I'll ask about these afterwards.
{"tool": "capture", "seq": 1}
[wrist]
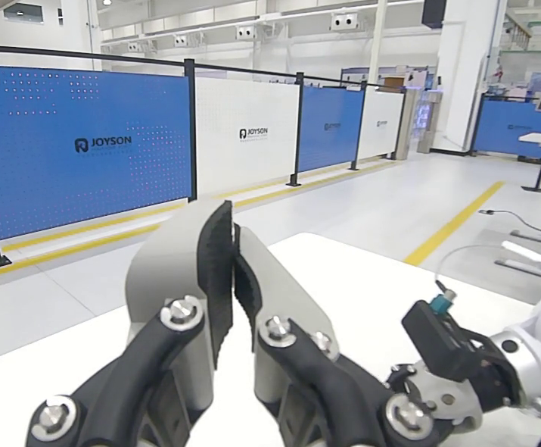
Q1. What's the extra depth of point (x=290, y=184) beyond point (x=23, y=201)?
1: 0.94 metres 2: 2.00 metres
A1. 2

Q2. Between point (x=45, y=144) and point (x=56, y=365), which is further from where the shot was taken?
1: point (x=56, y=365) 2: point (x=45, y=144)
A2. 2

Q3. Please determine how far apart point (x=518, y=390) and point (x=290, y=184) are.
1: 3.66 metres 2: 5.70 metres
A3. 1

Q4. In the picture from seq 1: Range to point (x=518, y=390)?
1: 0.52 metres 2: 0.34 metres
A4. 2

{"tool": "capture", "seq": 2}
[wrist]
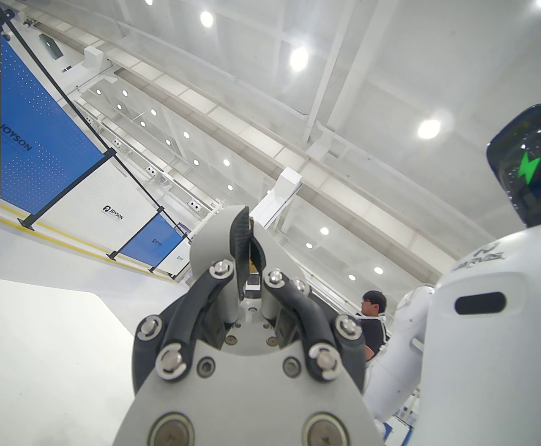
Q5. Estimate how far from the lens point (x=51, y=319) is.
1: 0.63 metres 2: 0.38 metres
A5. 2

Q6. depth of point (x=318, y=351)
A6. 0.07 metres.

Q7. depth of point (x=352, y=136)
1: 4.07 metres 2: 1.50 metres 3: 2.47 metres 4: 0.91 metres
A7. 1

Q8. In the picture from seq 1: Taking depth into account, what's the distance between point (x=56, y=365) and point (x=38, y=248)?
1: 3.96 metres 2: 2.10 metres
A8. 2

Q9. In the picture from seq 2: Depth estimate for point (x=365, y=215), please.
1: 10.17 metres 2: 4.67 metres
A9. 2

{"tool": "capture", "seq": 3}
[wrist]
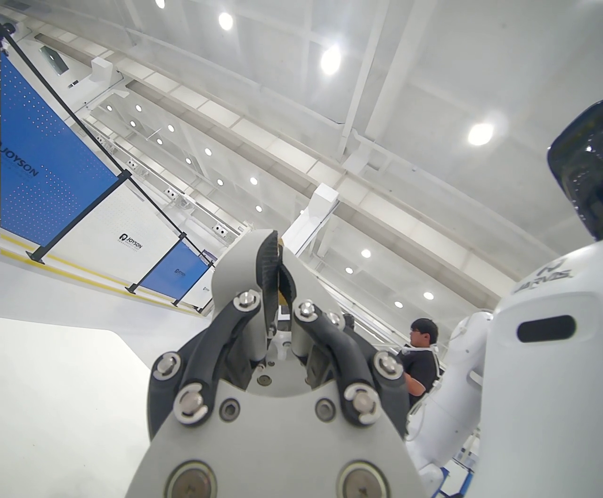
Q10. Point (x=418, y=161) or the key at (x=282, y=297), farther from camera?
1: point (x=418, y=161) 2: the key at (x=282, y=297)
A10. 1

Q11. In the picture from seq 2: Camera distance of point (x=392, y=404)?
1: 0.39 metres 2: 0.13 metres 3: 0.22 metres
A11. 1

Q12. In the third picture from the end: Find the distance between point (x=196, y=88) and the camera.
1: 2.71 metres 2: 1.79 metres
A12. 1

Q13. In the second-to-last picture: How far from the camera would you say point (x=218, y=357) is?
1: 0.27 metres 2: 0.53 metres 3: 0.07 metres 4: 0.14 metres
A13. 3

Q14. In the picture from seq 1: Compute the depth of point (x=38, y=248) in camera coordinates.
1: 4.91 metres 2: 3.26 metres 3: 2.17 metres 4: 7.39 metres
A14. 3

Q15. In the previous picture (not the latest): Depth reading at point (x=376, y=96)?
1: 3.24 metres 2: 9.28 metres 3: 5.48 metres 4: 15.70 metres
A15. 1

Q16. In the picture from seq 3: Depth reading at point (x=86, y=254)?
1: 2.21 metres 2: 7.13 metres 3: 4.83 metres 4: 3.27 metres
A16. 1

